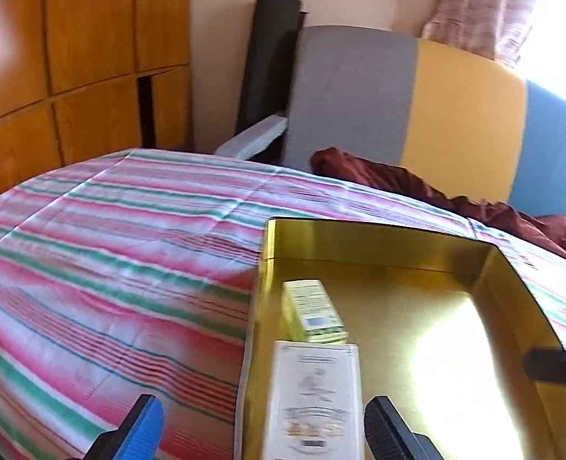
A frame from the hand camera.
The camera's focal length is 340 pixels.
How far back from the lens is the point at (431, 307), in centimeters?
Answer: Approx. 32.2 centimeters
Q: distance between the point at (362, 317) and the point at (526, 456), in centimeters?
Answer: Approx. 20.3 centimeters
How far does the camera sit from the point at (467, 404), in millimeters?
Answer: Approx. 224 millimeters
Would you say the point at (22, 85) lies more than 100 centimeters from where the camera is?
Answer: No
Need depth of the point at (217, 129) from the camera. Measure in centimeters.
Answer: Approx. 144.9 centimeters
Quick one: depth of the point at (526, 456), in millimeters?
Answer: Approx. 176 millimeters
